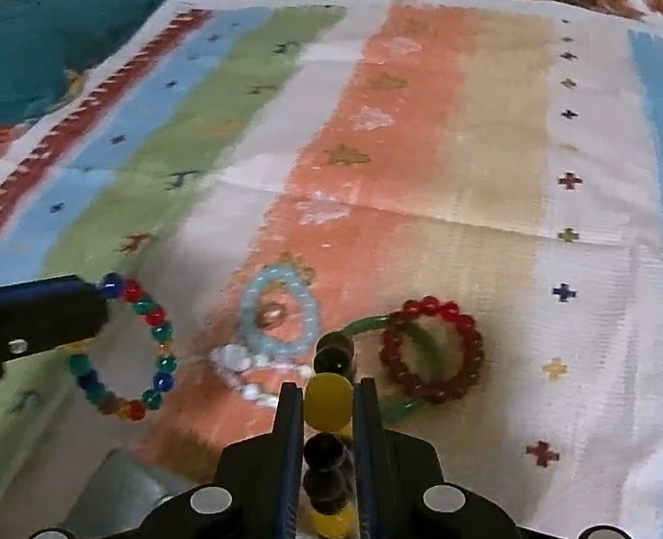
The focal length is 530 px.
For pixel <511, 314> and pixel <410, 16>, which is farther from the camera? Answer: Pixel <410, 16> is the more distant one.
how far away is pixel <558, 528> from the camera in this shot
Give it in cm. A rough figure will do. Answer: About 23 cm from the camera.
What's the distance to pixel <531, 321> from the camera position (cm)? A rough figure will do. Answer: It's 32 cm away.
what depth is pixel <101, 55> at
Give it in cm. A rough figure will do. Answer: About 68 cm.
